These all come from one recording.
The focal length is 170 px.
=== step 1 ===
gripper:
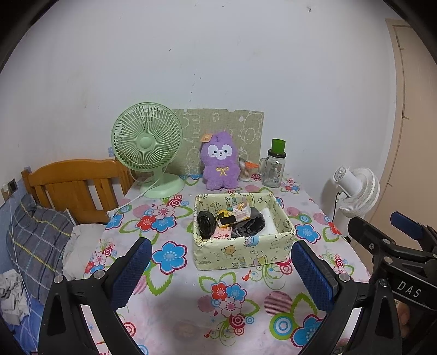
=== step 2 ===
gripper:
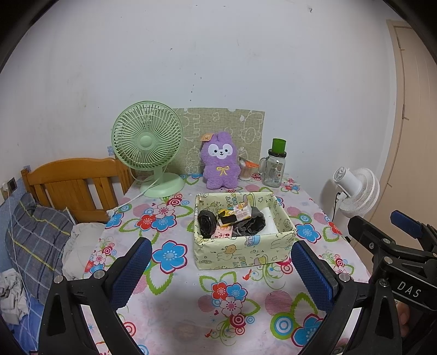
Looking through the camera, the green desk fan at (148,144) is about 16.6 in away.
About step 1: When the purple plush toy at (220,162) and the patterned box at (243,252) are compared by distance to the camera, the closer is the patterned box.
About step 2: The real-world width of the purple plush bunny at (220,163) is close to 5.5 in.
